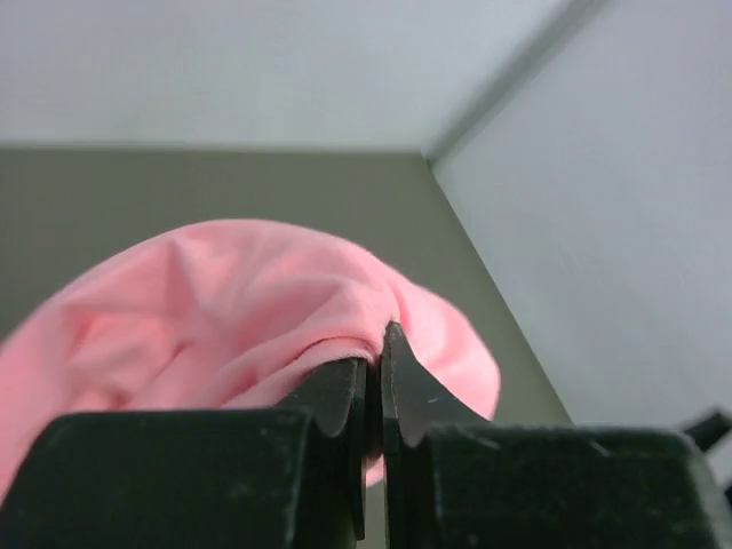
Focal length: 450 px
How far into the scene is the spot at pixel column 683, row 217, counting from the camera?
[1] 105.6 inches
[2] 26.7 inches
[3] 13.4 inches
[4] 53.1 inches
=> 2
camera to the spot at pixel column 391, row 418 longer than camera to the spot at pixel column 507, row 66?
[1] Yes
[2] No
=> 2
How far apart, point to point, are the spot at pixel column 391, row 418 and the spot at pixel column 455, row 270?
[1] 30.2 inches
[2] 60.4 inches
[3] 85.5 inches
[4] 42.7 inches
=> 1
At what distance from the camera does the spot at pixel column 657, row 38 appear?
[1] 15.4 inches
[2] 26.3 inches
=> 2
Estimate the distance from the camera to the spot at pixel column 455, row 270.
[1] 69.5 inches
[2] 47.5 inches
[3] 101.6 inches
[4] 32.5 inches
=> 4
The spot at pixel column 278, row 66 is how far from the camera?
[1] 45.7 inches
[2] 22.5 inches
=> 2
Give the depth of the spot at pixel column 259, row 182 relative to the camera.
[1] 26.3 inches
[2] 15.7 inches
=> 1
